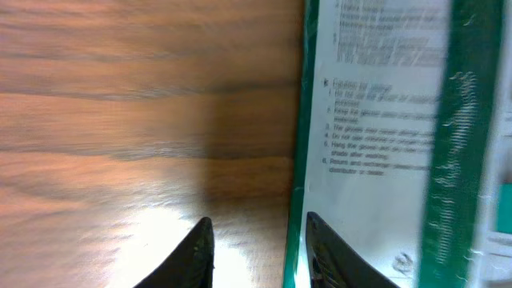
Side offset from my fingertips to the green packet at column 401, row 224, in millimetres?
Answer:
From here, 61 millimetres right.
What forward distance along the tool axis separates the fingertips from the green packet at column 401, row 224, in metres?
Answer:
Estimated 0.01 metres.
